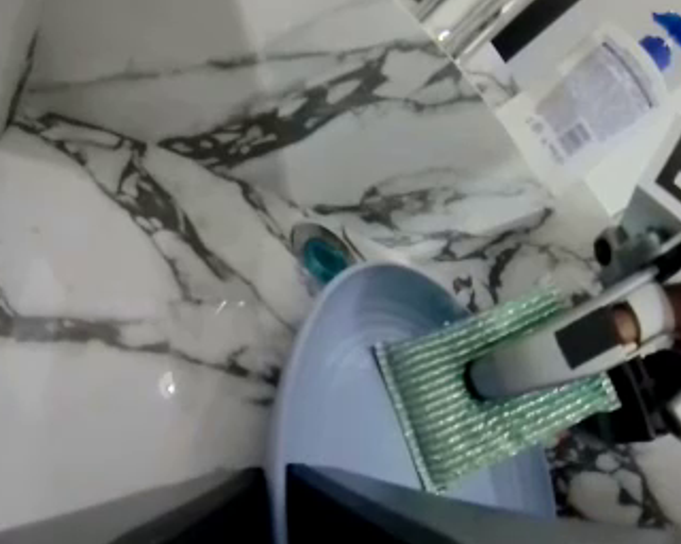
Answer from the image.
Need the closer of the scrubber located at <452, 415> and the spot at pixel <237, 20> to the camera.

The spot at pixel <237, 20> is closest.

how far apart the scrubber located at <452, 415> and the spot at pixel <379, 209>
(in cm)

15.2 centimeters or so.

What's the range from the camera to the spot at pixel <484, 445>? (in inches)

6.2 inches.

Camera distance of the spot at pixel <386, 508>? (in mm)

65 millimeters from the camera.

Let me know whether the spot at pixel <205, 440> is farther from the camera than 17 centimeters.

No.

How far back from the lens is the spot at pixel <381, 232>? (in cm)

The depth is 27.1 centimeters.

